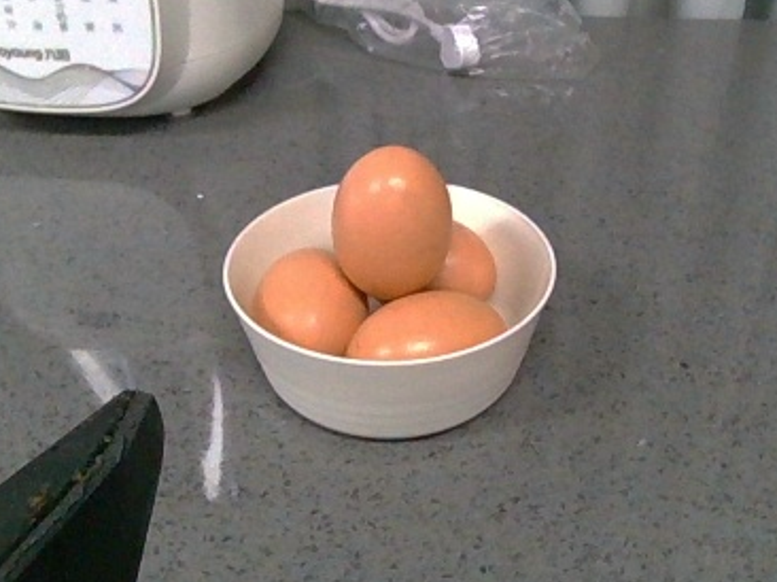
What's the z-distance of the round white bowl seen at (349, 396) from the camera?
273 millimeters
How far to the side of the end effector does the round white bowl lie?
left 31 millimeters
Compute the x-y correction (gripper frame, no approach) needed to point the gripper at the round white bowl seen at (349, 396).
left 31 millimeters and down 115 millimeters
